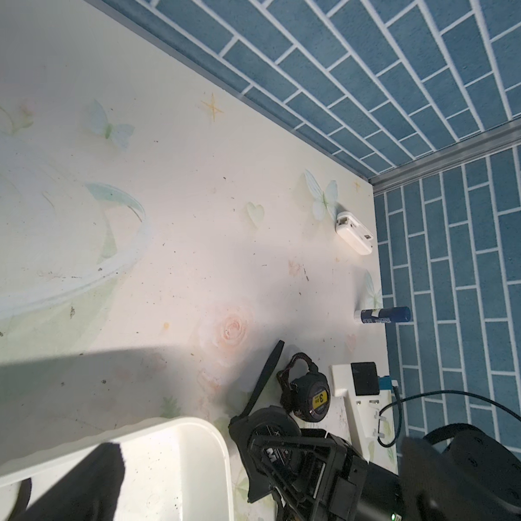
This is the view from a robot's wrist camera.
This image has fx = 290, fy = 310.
L/R offset to the black tape measure from the tips? (in meters) Reply in plain English.
Answer:
Just about 0.061 m to the right.
In the approach direction, what's the distance between the fingertips and the black tape measure? (in meters) Reply in plain English.
Answer:
Roughly 0.221 m ahead of the tips.
